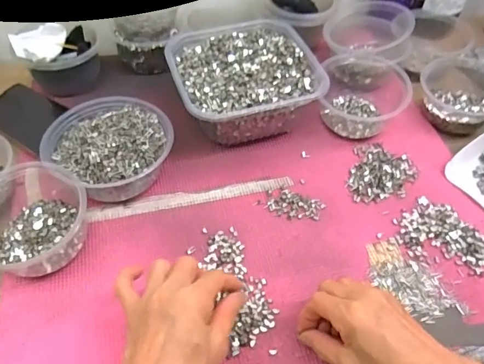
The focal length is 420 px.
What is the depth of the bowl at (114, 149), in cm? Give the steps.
Endpoints: (39, 149), (171, 149)
True size: about 15.3 cm
Size in the image = 171 - 39 = 132 px
Depth = focal length * true size / size in the image = 420 * 15.3 / 132 = 48.7 cm
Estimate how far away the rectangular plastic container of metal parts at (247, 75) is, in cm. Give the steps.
Endpoints: (180, 96), (318, 61)
True size: about 18.8 cm
Size in the image = sqrt((318 - 180)^2 + (96 - 61)^2) = 142 px
Depth = focal length * true size / size in the image = 420 * 18.8 / 142 = 55.6 cm
